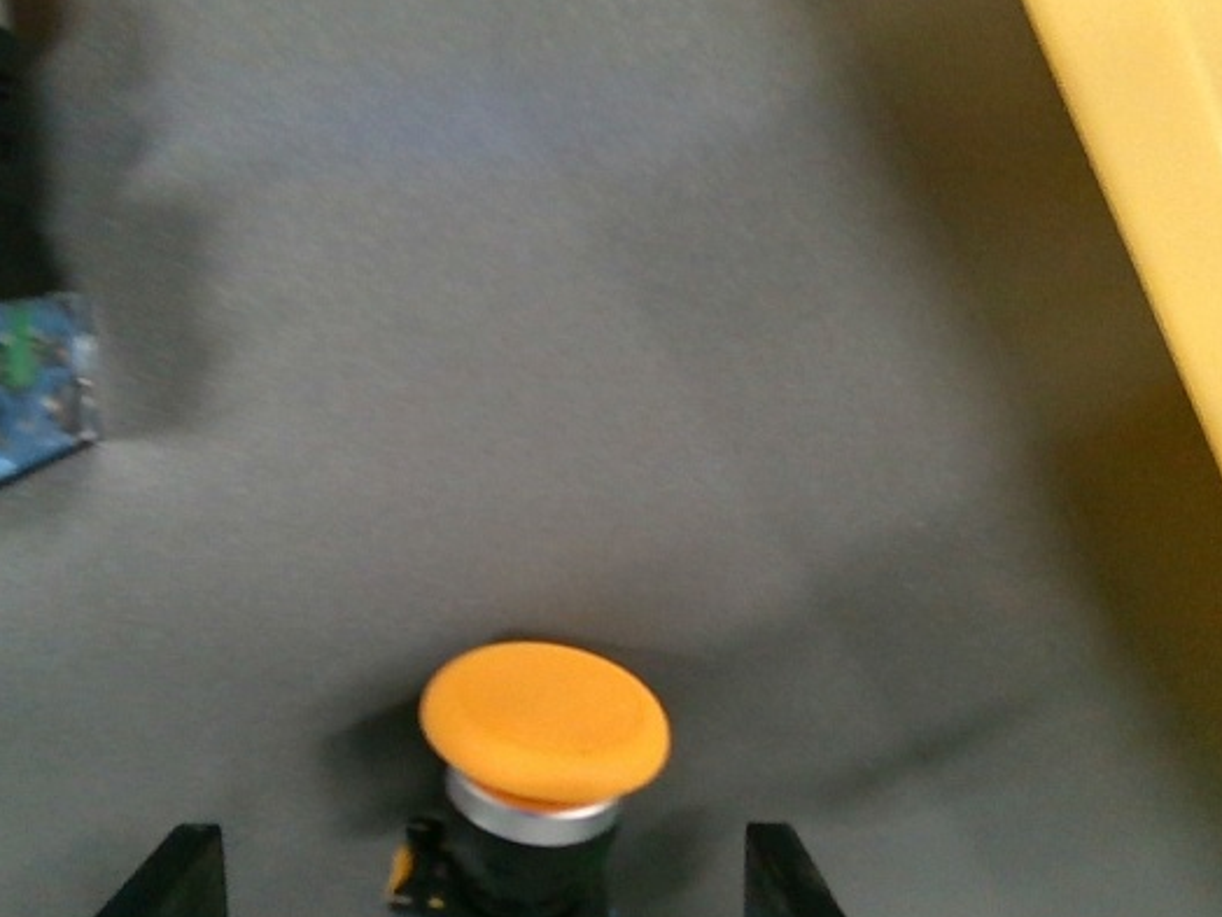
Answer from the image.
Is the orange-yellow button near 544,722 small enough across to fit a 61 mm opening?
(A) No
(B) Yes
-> (B) Yes
